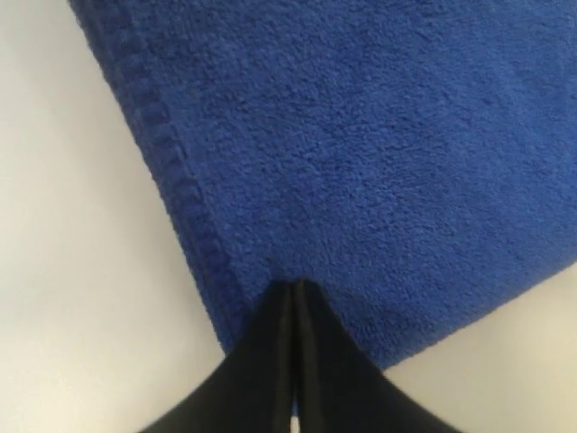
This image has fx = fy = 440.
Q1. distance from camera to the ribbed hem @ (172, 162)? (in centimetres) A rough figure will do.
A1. about 11 cm

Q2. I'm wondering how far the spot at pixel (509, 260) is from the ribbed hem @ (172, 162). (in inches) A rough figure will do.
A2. about 4 in

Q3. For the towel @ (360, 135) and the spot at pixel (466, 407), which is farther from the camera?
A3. the spot at pixel (466, 407)

